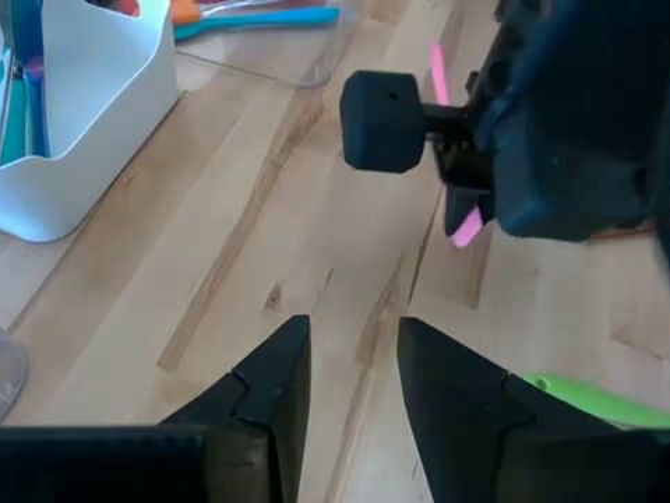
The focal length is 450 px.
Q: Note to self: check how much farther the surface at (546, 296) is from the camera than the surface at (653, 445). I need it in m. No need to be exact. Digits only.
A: 0.28
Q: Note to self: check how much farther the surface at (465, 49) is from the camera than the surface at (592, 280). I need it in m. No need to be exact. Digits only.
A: 0.13
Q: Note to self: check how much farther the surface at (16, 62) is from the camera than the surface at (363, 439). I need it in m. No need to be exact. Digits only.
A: 0.05
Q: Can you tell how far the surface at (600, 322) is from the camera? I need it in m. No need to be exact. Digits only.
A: 0.31
